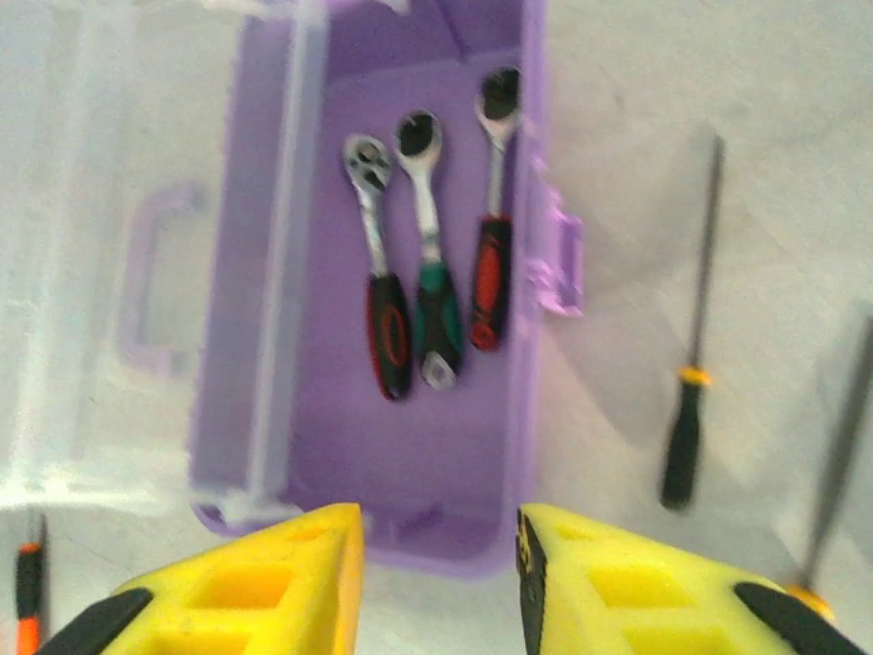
**Robot, how far forward along the gripper's pointing direction is the yellow-and-black screwdriver at pixel [677, 490] from your fingertips? No need to be exact.**
Approx. 4 inches

**Tell me the sideways offset of the yellow-and-black screwdriver at pixel [677, 490] relative to the end effector. No need to be exact.**
Right by 4 inches

